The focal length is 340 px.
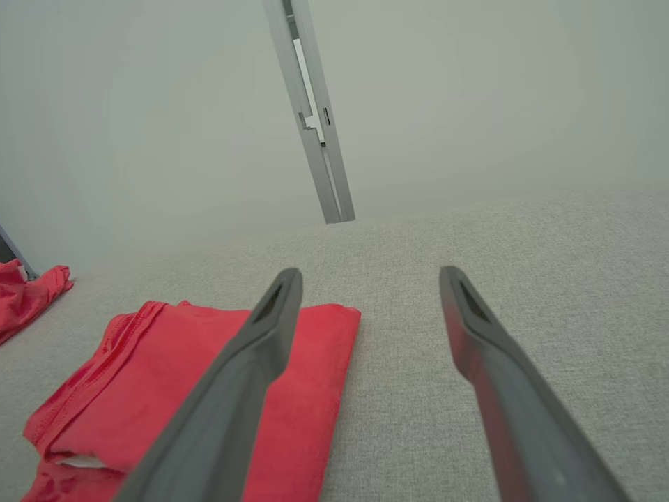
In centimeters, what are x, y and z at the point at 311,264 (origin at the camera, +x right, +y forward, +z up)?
(-2.6, 40.5, -1.6)

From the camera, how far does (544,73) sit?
0.62 metres

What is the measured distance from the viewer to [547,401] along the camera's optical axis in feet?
0.20

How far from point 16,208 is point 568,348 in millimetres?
1326

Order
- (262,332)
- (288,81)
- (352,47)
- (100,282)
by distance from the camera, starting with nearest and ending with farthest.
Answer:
1. (262,332)
2. (100,282)
3. (352,47)
4. (288,81)

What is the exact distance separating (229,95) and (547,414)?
0.82m

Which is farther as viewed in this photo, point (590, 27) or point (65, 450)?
point (590, 27)

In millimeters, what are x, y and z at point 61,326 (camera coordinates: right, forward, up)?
(-330, 429, -92)

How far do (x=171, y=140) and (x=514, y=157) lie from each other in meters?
0.77

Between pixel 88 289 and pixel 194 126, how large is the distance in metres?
0.44

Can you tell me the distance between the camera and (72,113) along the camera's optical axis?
32.68 inches

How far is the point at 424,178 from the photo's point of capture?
0.76m

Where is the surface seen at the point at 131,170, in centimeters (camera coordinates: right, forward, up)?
(-50.3, 87.8, 20.0)

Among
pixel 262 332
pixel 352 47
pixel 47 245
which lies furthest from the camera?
pixel 47 245

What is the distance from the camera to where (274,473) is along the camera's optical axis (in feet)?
0.61

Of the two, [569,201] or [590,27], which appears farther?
[590,27]

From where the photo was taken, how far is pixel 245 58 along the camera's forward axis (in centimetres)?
70.8

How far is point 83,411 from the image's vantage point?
23.9 centimetres

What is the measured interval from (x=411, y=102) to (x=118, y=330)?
634 mm

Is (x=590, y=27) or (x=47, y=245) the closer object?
(x=590, y=27)

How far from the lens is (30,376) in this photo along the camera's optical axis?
1.171 ft

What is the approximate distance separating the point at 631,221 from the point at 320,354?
354mm

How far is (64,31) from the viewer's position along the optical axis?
741 mm
